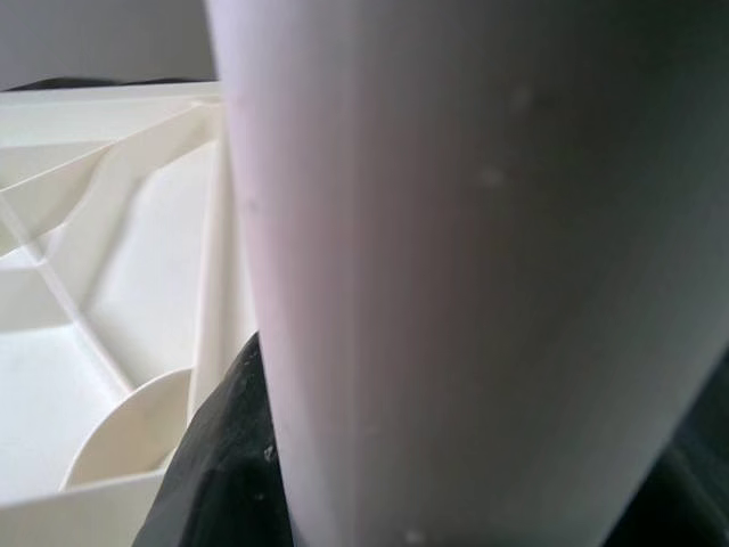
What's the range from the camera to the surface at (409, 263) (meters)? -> 0.05m
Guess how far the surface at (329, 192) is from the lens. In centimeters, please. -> 5cm
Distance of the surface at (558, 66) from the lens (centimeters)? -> 4cm
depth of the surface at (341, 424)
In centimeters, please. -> 6cm
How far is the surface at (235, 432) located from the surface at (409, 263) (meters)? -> 0.04m
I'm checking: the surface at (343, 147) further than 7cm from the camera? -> no
